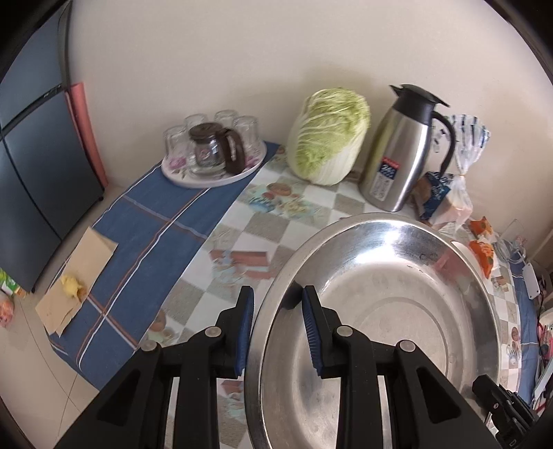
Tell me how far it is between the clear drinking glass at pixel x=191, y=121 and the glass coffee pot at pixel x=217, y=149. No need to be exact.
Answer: 17 cm.
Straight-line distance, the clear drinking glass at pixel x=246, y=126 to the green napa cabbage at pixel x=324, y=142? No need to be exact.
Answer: 22 cm.
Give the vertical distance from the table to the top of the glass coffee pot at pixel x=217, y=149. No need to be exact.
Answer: 11 cm.
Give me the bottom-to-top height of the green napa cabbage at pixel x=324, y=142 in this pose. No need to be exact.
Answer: 20 cm.
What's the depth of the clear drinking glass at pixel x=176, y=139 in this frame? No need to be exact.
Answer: 43 cm.
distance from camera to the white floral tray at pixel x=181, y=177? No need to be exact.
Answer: 46 cm.
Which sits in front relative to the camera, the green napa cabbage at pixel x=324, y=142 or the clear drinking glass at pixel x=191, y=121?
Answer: The green napa cabbage.
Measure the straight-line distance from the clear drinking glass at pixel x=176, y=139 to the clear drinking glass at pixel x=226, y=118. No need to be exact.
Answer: 14 cm.
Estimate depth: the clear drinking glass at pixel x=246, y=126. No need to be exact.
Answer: 46 cm.
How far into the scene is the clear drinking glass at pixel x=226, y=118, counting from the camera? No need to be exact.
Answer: 48 cm.
